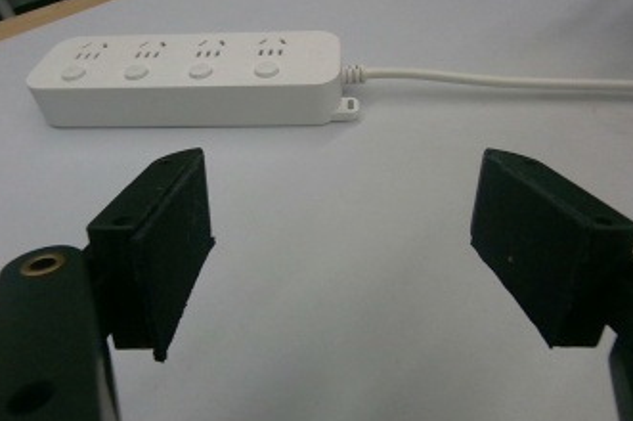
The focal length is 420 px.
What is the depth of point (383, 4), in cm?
38.4
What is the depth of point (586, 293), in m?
0.078
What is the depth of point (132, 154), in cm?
25.7
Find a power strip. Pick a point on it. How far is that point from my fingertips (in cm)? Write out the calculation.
Where the fingertips would meet: at (351, 219), depth ≈ 11.2 cm
Power strip: at (236, 79), depth ≈ 25.3 cm
Forward = object depth − fingertip depth = 25.3 − 11.2 = 14.1 cm
Right of the fingertips ≈ -5.7 cm
Down from the fingertips ≈ -7.7 cm
Straight-line distance = √(forward² + right² + down²) = √(14.1² + (-5.7)² + (-7.7)²) = 17.0 cm
